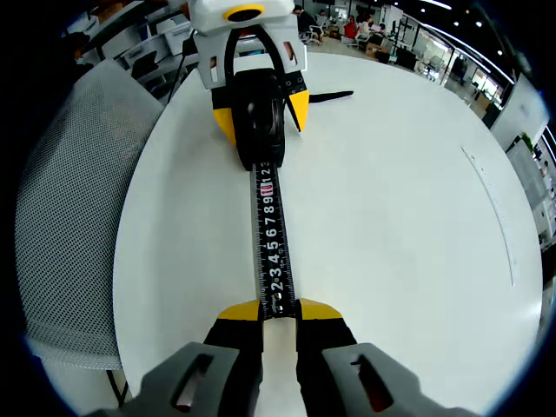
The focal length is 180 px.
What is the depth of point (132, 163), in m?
0.20
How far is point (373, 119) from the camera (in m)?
0.22
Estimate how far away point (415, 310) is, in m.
0.11
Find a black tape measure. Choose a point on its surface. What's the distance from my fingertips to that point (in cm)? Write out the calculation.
Where the fingertips would meet: pixel (286, 298), depth ≈ 12.5 cm
Black tape measure: pixel (276, 294), depth ≈ 11.5 cm
Forward = object depth − fingertip depth = 11.5 − 12.5 = -1.0 cm
Right of the fingertips ≈ -0.7 cm
Down from the fingertips ≈ -0.8 cm
Distance = √(forward² + right² + down²) = √((-1.0)² + (-0.7)² + (-0.8)²) = 1.5 cm
